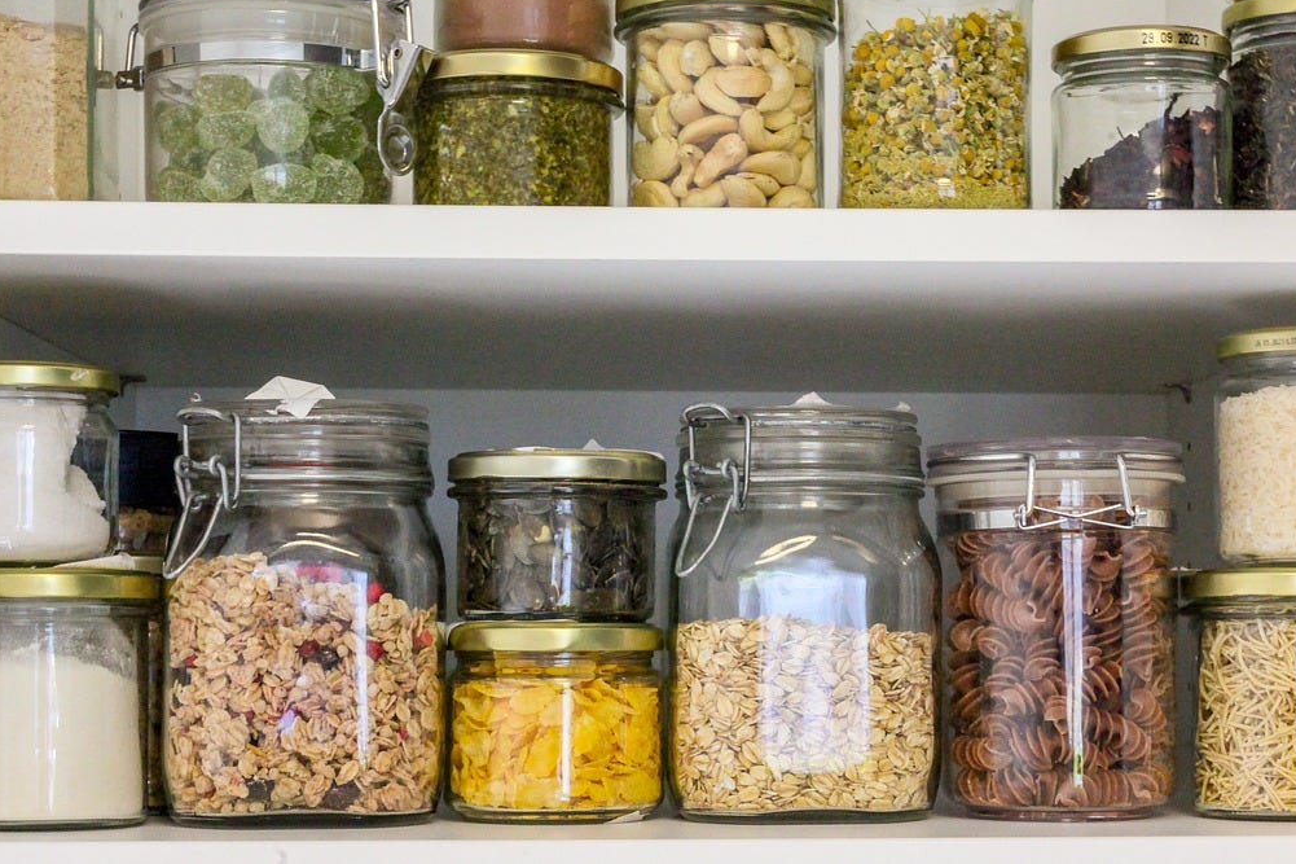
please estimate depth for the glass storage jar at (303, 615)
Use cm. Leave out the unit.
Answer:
110.2
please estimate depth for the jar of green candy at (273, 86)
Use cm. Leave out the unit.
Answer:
112.6
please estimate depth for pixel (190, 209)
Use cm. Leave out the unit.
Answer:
108.4
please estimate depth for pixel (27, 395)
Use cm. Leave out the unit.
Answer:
111.9
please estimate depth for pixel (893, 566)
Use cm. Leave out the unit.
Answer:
114.4
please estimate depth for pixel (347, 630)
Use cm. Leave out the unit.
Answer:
110.4
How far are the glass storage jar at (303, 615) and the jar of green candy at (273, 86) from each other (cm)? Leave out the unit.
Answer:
22.1
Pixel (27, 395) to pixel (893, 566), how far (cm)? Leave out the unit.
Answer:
37.1
